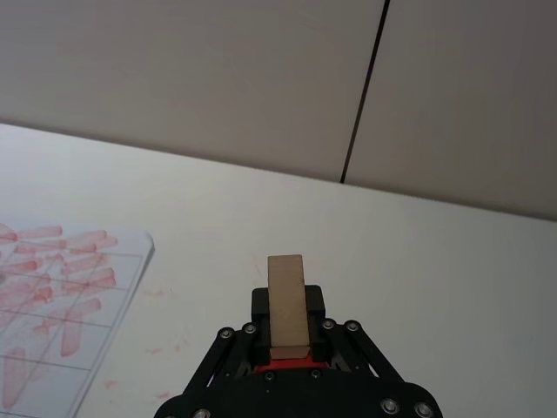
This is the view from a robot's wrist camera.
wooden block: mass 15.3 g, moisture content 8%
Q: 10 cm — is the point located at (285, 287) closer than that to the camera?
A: No.
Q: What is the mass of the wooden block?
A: 15.3 g
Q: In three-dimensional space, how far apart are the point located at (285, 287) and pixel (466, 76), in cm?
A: Approximately 30.3 cm.
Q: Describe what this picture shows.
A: A black gripper holds a light wooden block above a white surface, with a sheet covered in reddish marks off to the left and a pale wall or panel behind.
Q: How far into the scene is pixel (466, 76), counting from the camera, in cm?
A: Approximately 33.5 cm.
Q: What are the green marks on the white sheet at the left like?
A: The marks are reddish, not green.
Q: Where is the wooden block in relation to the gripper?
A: It is held between the gripper's jaws.
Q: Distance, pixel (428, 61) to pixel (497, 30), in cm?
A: Approximately 6.0 cm.
